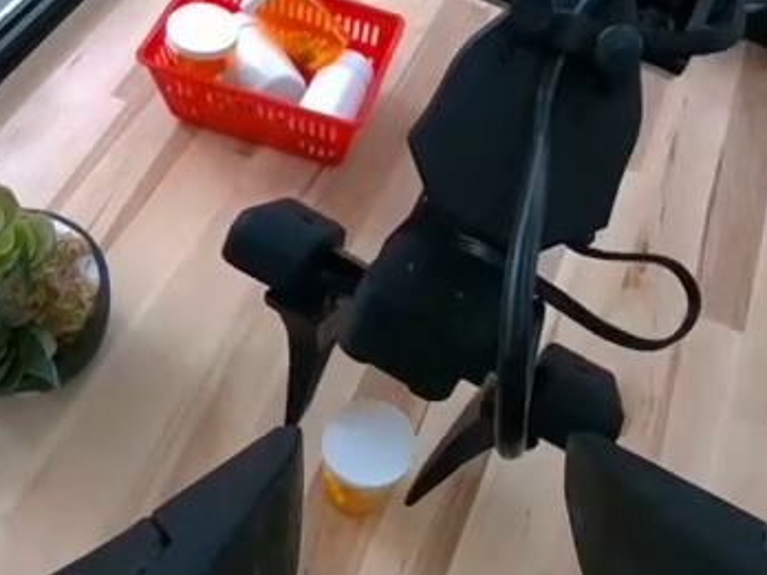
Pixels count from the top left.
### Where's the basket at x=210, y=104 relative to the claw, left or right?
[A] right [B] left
B

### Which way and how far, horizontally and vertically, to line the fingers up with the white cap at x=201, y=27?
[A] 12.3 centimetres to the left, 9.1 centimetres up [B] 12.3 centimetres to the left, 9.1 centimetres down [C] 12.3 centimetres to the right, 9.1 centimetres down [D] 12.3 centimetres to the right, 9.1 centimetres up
A

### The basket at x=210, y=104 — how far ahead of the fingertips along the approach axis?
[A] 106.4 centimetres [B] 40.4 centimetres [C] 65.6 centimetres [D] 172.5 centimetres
B

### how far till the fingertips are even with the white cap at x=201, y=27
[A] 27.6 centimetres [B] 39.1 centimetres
B

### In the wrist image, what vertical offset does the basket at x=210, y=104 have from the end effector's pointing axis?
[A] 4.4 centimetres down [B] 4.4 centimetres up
B

